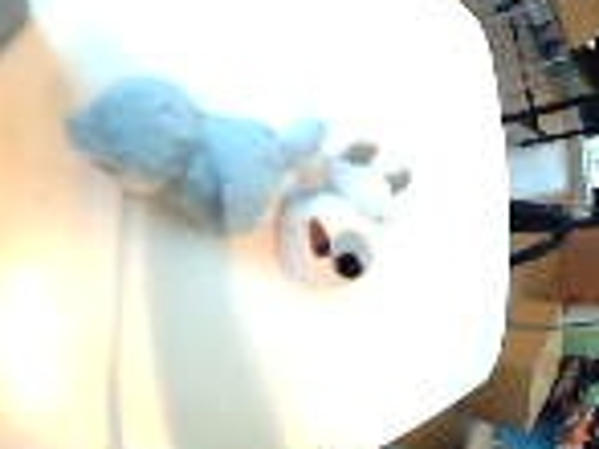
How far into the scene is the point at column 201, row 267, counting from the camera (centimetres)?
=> Close to 25.0 cm.
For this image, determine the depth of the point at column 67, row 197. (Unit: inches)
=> It's roughly 7.6 in from the lens.
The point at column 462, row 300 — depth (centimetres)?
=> Roughly 46.7 cm from the viewpoint.
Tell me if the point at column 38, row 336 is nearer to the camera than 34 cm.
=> Yep.
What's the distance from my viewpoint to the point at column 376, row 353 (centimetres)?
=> Approximately 35.6 cm.
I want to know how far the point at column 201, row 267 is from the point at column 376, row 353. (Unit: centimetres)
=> They're about 23.7 cm apart.
